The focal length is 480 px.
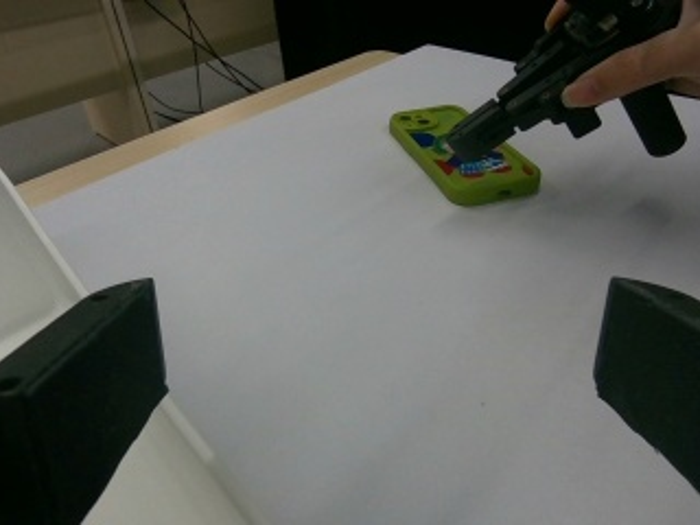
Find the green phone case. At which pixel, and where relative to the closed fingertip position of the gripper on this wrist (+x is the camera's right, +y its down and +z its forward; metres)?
(473,187), offset (0.085, -0.064, 0.243)

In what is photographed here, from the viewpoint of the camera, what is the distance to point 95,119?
199.7 centimetres

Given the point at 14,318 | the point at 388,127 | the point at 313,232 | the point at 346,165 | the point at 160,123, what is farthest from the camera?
the point at 160,123

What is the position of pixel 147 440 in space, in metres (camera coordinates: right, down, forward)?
(-0.094, 0.083, 0.218)

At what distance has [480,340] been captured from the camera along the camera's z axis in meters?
0.259

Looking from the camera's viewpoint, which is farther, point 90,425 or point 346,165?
point 346,165

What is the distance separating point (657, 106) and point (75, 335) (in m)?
0.342

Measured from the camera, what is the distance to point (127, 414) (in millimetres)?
79

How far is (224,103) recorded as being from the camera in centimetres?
217.5

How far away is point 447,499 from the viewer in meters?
0.193

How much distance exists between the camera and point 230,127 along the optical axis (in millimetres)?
480

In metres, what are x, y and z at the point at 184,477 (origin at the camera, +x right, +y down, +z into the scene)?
(-0.072, 0.093, 0.203)

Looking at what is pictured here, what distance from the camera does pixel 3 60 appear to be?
1314mm

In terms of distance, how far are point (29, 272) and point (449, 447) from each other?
24.3cm

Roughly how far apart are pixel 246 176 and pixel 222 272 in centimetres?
12.6

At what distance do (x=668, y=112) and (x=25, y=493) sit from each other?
0.362m

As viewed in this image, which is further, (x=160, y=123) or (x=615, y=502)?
(x=160, y=123)

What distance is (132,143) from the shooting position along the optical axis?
49.6cm
